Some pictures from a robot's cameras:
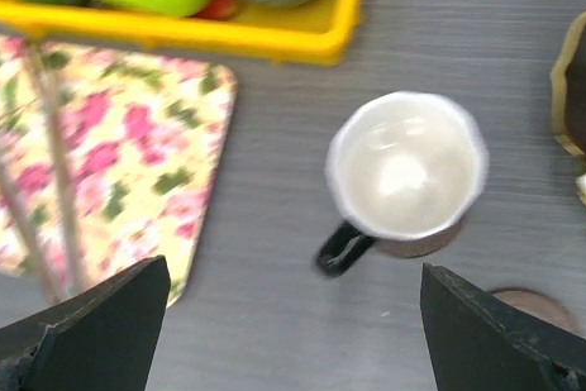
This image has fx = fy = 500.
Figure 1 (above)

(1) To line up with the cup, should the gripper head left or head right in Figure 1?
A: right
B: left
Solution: A
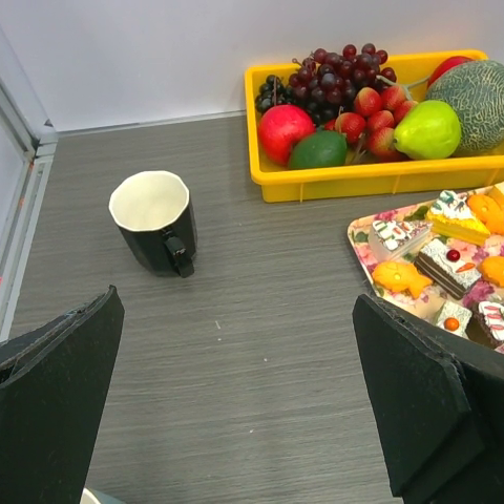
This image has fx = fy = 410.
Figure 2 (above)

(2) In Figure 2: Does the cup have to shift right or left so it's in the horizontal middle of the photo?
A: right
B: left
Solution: A
